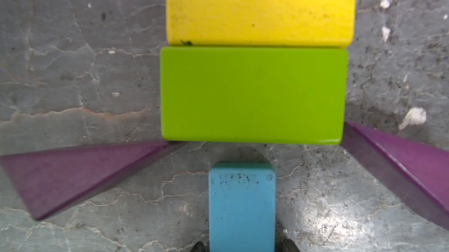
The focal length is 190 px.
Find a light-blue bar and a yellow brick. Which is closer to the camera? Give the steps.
Light-blue bar: at (241, 202), depth ~ 8.0 cm
Yellow brick: at (260, 13), depth ~ 5.9 cm
Compare the depths: 5.9 < 8.0
Closer to the camera: yellow brick
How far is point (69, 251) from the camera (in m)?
0.102
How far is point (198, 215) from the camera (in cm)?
9.7
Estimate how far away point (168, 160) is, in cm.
9.4
